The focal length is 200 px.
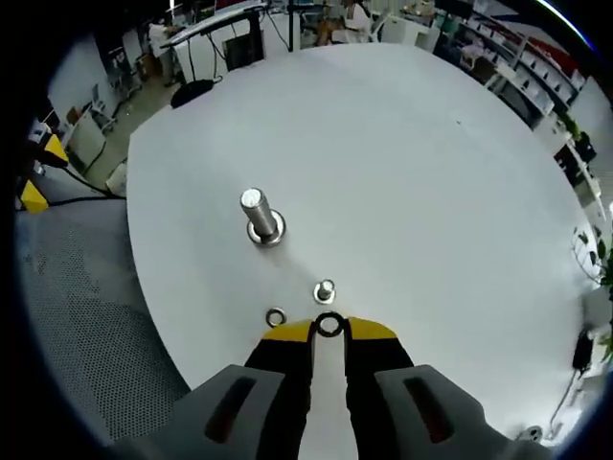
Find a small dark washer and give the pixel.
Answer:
(329, 325)

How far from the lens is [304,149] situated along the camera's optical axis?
0.796 feet

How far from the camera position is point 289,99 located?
29.5 cm

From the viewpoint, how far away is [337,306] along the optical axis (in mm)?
172

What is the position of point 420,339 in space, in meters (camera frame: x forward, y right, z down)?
(0.158, 0.095, 0.106)

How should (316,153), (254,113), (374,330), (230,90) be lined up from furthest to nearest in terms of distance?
(230,90)
(254,113)
(316,153)
(374,330)

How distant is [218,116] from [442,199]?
14.63 inches

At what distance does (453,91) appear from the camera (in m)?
0.383

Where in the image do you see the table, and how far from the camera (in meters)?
(412, 163), 0.243 meters

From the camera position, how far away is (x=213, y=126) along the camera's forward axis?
266 mm

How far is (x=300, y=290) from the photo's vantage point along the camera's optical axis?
0.176m

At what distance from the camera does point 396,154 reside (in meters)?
0.247

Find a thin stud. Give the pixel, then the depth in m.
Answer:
(325,289), 0.175 m

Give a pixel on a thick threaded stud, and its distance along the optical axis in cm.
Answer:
[258,215], 14.5 cm

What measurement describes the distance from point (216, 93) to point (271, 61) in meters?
0.189

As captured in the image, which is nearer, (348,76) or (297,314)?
(297,314)

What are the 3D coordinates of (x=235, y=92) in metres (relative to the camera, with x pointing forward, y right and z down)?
(0.314, -0.175, -0.277)

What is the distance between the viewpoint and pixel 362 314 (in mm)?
169

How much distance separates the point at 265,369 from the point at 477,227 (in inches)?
10.83

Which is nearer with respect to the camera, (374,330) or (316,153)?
(374,330)

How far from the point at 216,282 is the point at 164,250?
0.283ft
